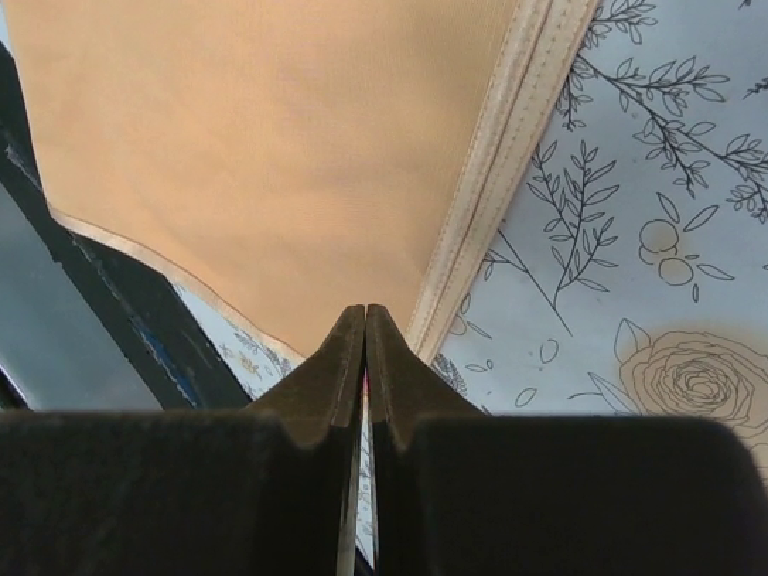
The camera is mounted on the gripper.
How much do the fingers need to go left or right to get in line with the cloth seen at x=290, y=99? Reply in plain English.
Taken left-right from the claw, the cloth seen at x=290, y=99 is located 2.6cm to the left.
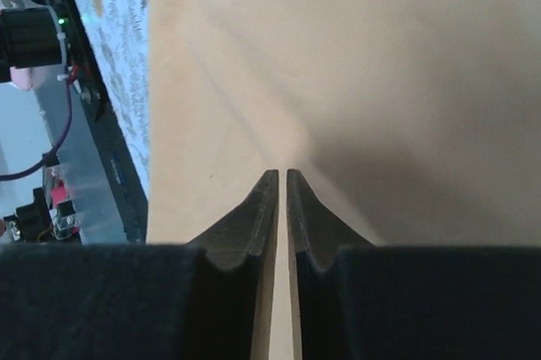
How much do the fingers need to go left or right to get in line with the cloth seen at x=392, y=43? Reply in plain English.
Taken left-right from the claw, the cloth seen at x=392, y=43 is located 3.4cm to the right.
